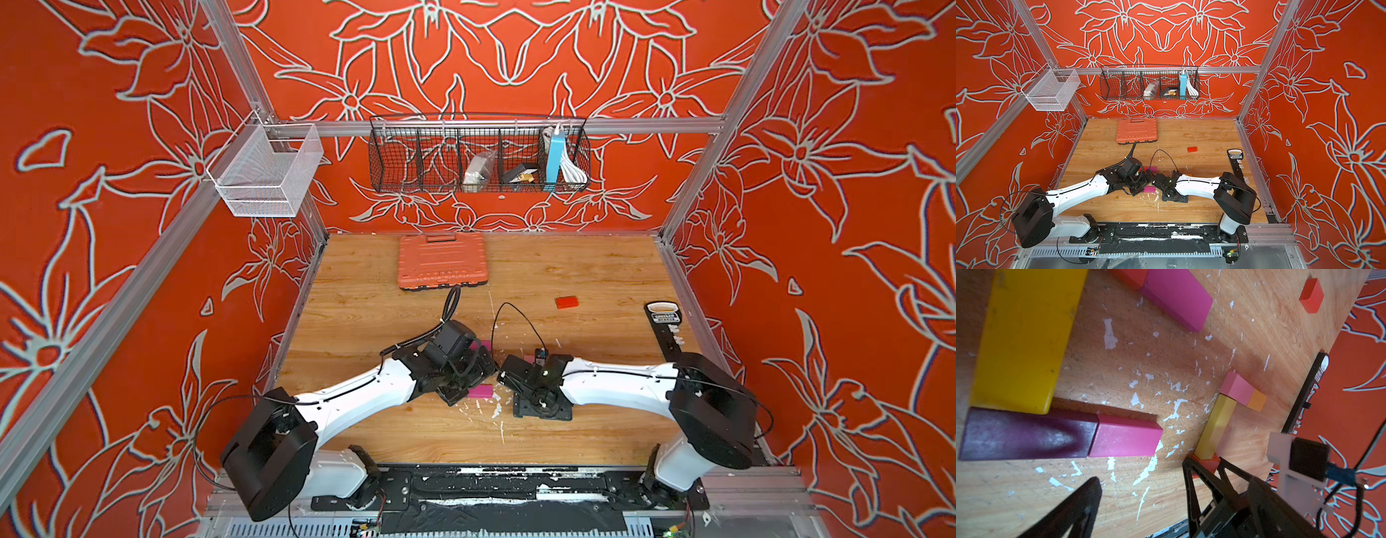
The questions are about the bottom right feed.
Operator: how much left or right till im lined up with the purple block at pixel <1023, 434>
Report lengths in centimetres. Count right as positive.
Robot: -8.5
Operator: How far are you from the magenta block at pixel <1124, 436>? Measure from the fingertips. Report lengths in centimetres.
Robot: 5.4
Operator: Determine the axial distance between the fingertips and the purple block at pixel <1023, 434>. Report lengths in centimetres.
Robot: 0.5
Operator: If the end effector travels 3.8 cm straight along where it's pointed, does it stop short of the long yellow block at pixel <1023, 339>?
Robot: no
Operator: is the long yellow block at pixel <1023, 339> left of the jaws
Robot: yes
